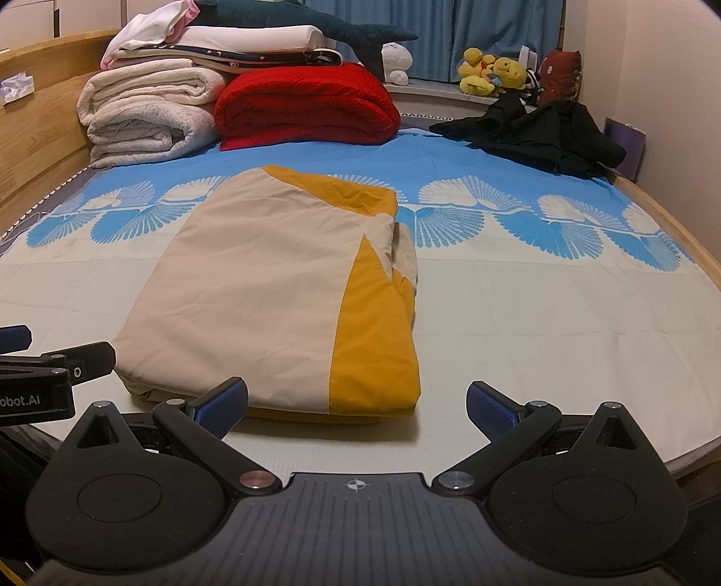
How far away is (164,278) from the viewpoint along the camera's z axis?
323mm

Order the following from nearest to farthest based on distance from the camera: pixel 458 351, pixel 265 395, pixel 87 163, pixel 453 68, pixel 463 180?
pixel 265 395, pixel 458 351, pixel 463 180, pixel 87 163, pixel 453 68

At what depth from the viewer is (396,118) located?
0.931 meters

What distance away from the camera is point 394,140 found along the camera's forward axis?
3.226 feet

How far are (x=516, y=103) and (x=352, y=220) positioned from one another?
112.7cm

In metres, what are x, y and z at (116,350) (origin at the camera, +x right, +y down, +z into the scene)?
(-0.223, 0.045, 0.254)

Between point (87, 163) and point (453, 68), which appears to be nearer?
point (87, 163)

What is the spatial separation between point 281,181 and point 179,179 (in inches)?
19.92

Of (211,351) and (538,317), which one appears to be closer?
(211,351)

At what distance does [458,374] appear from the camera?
1.093 ft

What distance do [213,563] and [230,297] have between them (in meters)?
0.289

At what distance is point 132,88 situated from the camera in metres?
0.795

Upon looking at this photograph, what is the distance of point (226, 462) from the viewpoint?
0.203 feet

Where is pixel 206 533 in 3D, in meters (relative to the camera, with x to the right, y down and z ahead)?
(-0.024, 0.036, 0.040)

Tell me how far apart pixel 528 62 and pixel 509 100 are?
2.470 feet

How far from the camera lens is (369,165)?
0.811m

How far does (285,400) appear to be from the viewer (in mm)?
248

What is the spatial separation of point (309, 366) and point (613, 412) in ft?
0.719

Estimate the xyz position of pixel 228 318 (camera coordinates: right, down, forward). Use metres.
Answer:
(-0.115, 0.014, 0.286)

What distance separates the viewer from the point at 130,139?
87.9 cm

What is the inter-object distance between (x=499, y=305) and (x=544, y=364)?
0.347 ft

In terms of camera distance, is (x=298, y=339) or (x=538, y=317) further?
(x=538, y=317)

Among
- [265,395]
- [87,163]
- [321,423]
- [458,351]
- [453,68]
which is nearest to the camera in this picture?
[265,395]
